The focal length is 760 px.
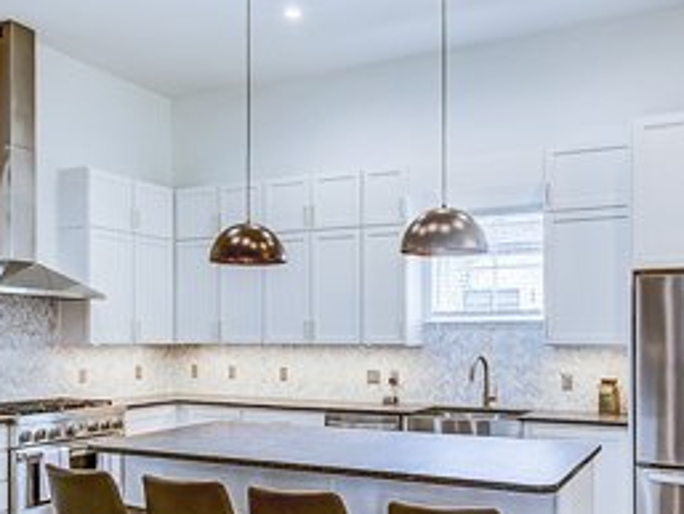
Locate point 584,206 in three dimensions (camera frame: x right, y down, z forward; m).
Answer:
(1.58, -0.32, 4.97)

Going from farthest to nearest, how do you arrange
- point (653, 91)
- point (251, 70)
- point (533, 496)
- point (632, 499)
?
point (251, 70) > point (653, 91) > point (632, 499) > point (533, 496)

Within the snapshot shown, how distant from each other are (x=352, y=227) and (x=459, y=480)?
3.43m

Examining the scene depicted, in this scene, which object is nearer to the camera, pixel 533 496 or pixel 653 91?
pixel 533 496

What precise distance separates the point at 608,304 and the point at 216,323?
10.8 feet

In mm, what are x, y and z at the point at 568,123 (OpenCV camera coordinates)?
(1634, -936, 5567)

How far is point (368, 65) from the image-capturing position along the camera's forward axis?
21.2 ft

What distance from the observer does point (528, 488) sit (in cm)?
252

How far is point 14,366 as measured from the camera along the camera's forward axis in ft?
18.7

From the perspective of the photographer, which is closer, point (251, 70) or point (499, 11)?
point (499, 11)

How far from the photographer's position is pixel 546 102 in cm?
567

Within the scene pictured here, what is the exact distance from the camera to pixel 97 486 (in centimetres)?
318

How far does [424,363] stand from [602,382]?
1.40m

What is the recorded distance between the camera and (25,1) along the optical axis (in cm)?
543

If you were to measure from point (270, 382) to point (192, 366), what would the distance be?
91 centimetres

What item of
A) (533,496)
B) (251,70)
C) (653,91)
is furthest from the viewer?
(251,70)

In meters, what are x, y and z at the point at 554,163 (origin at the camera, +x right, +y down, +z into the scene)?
(1.42, -0.60, 5.11)

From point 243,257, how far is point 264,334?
8.94ft

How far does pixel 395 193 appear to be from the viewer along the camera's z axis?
5767 mm

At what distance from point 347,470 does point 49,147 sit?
14.2ft

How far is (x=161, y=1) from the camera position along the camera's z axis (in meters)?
5.35

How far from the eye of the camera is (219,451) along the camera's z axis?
333 cm

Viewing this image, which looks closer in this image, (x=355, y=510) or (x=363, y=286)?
(x=355, y=510)
